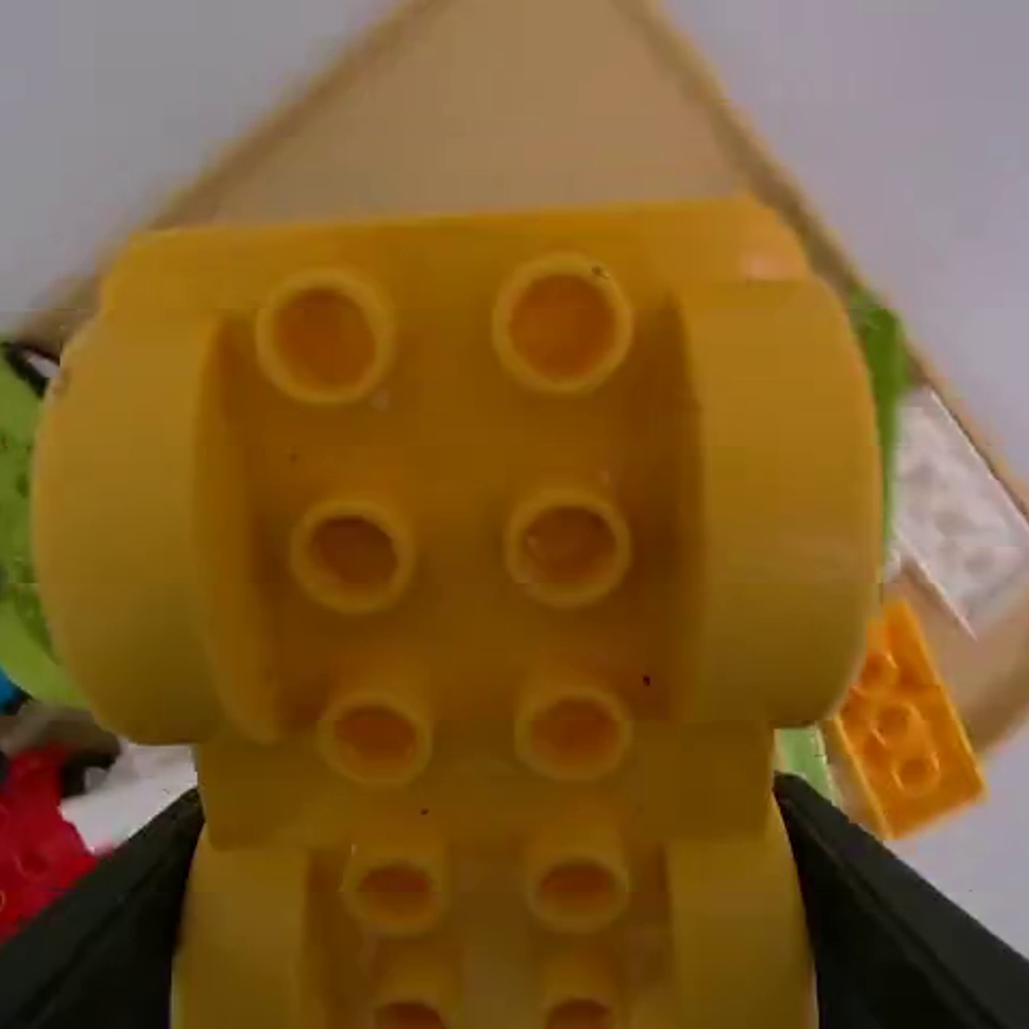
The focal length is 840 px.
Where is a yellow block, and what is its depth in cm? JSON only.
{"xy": [468, 526], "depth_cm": 6.6}
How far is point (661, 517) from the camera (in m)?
0.065
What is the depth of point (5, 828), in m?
0.216
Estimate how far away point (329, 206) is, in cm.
22.6
